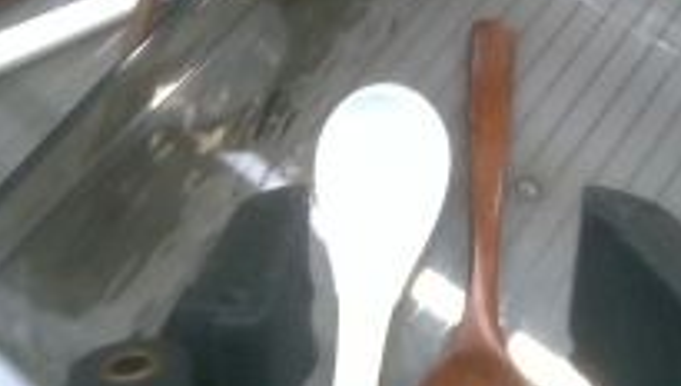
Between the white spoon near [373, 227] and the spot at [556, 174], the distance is 6.6cm.
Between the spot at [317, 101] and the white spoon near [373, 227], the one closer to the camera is the white spoon near [373, 227].
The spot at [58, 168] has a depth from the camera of 18.1cm.
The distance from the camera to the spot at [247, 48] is 21.3cm.
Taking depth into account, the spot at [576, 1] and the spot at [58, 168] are 18.9cm apart.
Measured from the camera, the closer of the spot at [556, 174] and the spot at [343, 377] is the spot at [343, 377].
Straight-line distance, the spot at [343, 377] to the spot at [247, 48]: 9.9cm.
